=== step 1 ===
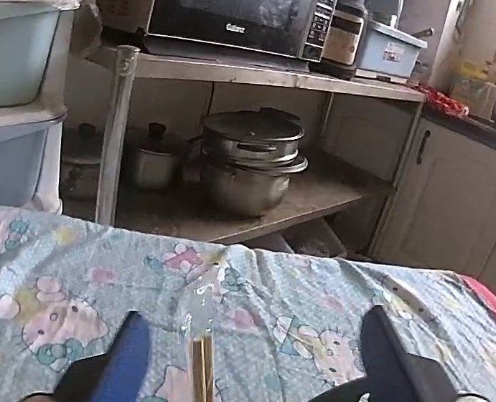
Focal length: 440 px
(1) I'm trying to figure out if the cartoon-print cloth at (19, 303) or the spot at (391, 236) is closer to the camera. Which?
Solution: the cartoon-print cloth at (19, 303)
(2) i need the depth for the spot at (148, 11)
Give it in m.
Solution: roughly 0.586 m
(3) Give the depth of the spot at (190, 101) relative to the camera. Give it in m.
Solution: roughly 1.173 m
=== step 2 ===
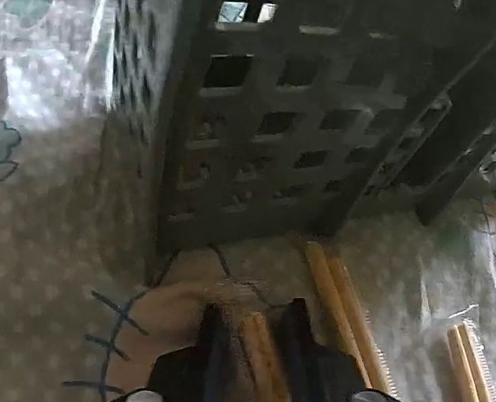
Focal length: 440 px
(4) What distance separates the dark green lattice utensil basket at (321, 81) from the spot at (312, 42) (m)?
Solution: roughly 0.011 m
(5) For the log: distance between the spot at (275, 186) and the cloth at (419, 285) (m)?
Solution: roughly 0.067 m
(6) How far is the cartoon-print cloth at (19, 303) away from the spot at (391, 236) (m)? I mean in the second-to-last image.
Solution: roughly 1.438 m
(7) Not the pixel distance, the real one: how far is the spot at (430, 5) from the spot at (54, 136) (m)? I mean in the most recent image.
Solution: roughly 0.115 m
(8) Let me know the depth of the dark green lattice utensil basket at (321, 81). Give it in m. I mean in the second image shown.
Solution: roughly 0.079 m
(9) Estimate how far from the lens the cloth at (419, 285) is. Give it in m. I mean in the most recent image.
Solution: roughly 0.140 m
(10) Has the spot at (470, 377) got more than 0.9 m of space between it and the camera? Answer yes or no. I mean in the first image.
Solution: no
